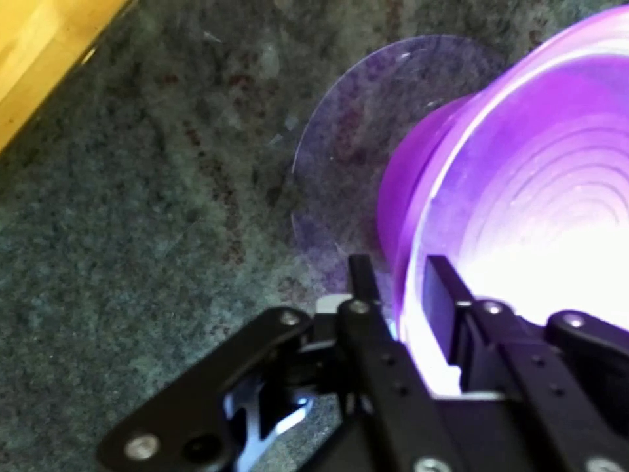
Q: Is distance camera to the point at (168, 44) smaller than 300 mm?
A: Yes.
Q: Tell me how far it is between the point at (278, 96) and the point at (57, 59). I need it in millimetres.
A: They're about 937 mm apart.
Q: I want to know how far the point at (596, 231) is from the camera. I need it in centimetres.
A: That's 20.1 cm.
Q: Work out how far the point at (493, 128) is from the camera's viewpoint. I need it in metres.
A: 0.175 m.
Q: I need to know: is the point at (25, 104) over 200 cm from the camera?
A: No.
